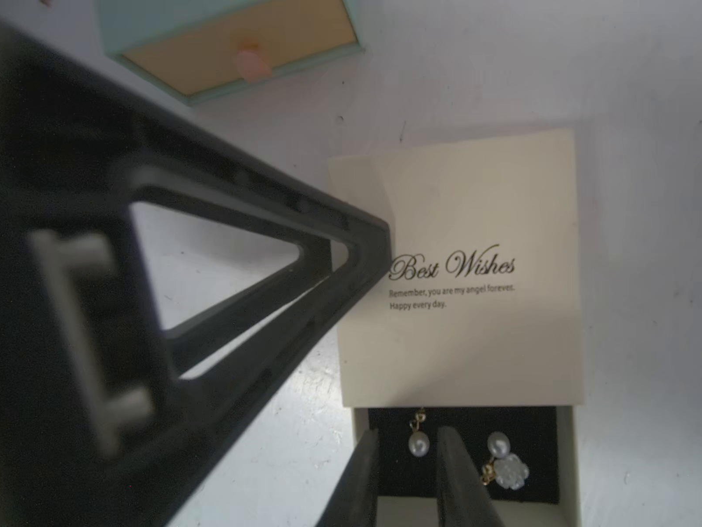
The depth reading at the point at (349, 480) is 6.8 centimetres.
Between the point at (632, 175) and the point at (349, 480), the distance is 13.7 centimetres.
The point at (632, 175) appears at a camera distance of 10.3 centimetres.
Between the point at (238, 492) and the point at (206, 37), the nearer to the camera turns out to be the point at (206, 37).
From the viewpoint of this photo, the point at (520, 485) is 10.9 centimetres away.
